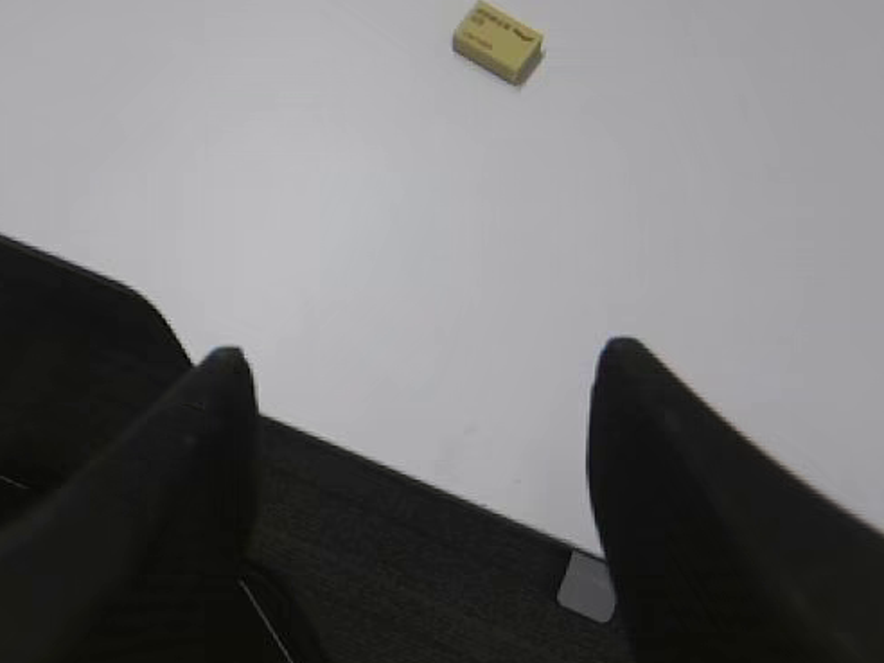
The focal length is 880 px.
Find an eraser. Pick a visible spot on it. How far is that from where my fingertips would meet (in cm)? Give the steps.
Where the fingertips would meet: pixel (430, 410), depth ≈ 12.1 cm
Eraser: pixel (493, 38), depth ≈ 36.0 cm
Forward = object depth - fingertip depth = 36.0 - 12.1 = 23.9 cm
Right of the fingertips ≈ 2.3 cm
Down from the fingertips ≈ -10.2 cm
Total distance = √(forward² + right² + down²) = √(23.9² + 2.3² + (-10.2)²) = 26.1 cm
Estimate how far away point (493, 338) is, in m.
0.324
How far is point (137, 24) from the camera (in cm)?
37.0
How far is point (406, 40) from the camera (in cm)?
37.1
